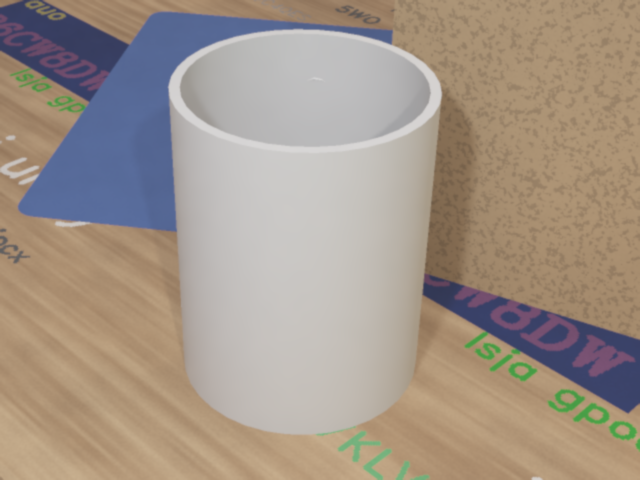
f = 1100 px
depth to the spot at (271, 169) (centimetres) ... 28.2
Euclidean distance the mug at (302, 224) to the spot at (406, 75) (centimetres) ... 6.6
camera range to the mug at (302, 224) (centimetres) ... 29.0
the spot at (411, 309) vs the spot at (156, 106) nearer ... spot at (411, 309)
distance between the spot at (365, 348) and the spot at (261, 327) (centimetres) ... 3.2
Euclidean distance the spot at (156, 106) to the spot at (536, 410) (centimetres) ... 24.3
